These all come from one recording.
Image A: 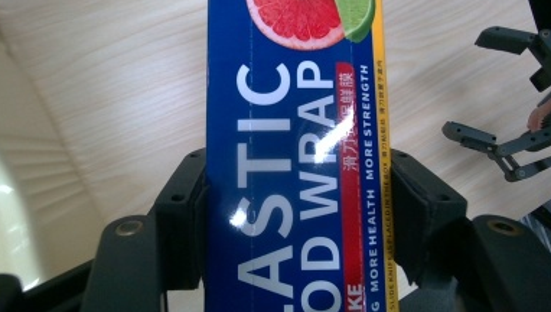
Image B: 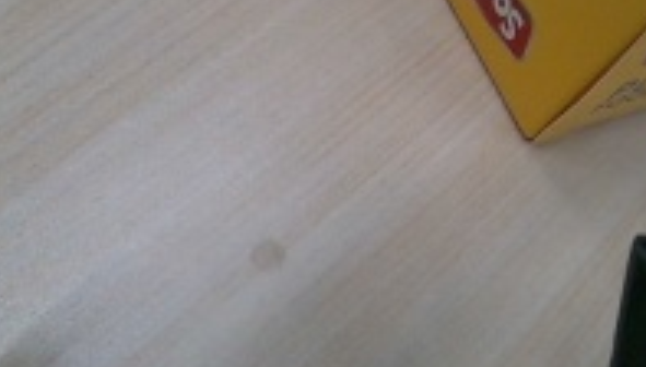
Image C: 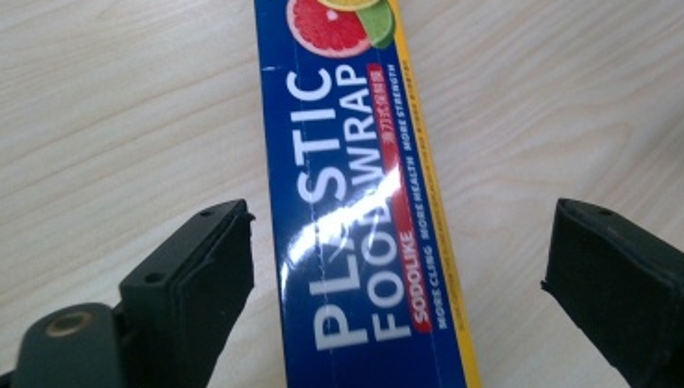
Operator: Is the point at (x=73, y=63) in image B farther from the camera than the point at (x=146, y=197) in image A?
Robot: no
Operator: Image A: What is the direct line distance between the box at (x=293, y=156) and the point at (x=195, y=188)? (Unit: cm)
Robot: 2.8 centimetres
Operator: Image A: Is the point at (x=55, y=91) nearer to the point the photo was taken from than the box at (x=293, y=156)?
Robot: no
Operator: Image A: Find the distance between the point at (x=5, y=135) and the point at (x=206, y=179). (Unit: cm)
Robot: 26.0 centimetres
